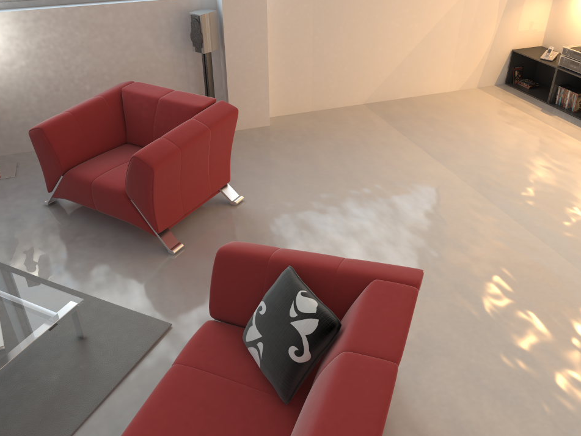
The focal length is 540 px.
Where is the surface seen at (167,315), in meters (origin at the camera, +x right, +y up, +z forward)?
(-0.70, -0.55, 3.07)

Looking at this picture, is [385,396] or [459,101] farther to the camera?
[459,101]

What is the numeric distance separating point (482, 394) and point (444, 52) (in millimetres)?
4209

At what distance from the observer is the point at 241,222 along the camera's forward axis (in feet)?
12.7

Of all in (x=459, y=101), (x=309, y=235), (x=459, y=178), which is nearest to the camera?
(x=309, y=235)

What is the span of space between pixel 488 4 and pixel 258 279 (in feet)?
15.5

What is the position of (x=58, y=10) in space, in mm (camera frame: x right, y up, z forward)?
(-1878, 1685, 4362)

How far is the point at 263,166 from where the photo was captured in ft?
15.1

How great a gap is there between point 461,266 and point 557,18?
3984mm

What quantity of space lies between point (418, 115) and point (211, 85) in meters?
2.12

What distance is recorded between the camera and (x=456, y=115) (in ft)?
18.1

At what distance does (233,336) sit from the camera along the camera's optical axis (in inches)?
94.2

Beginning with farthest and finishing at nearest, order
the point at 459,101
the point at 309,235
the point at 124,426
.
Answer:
the point at 459,101 > the point at 309,235 > the point at 124,426

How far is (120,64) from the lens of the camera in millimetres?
4741

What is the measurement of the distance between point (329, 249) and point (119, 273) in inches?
53.4

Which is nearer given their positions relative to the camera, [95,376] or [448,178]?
[95,376]

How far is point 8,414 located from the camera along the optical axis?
2506 mm

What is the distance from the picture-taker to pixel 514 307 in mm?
3121

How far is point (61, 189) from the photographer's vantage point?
381cm

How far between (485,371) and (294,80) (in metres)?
3.54

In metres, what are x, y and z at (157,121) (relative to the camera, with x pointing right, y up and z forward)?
(-0.97, 0.70, 3.94)

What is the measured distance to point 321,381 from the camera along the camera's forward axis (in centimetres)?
186

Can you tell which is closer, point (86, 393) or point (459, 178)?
point (86, 393)
